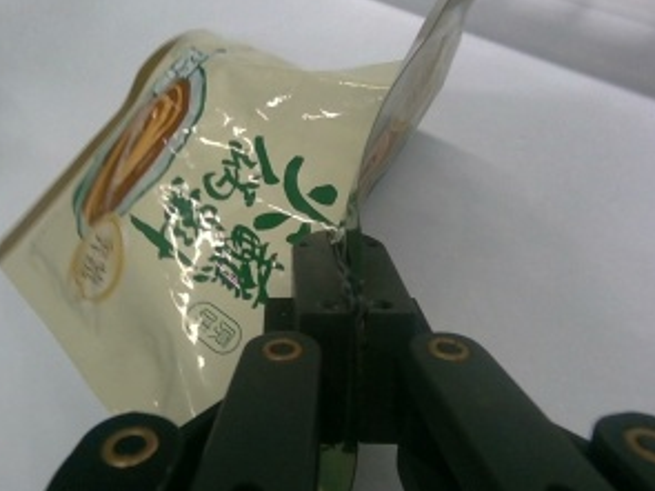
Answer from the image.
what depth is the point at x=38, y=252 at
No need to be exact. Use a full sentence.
The camera is separated from the point at x=38, y=252 by 16 cm.

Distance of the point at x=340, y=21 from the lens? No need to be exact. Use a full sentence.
Measured from the camera, the point at x=340, y=21 is 18 cm away.

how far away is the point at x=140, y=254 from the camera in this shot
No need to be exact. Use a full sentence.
The distance between the lens and the point at x=140, y=254 is 14 cm.

